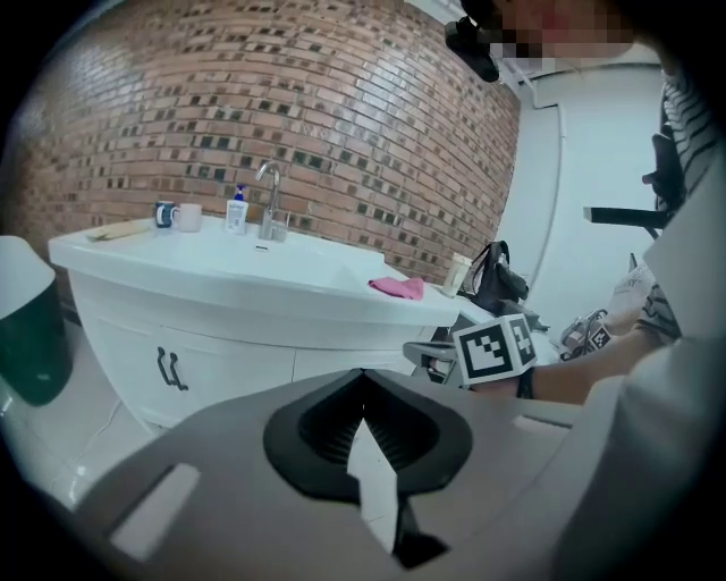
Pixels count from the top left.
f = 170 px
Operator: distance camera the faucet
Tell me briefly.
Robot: Measured from the camera, the faucet is 541 millimeters away.
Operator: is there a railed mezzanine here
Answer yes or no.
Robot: no
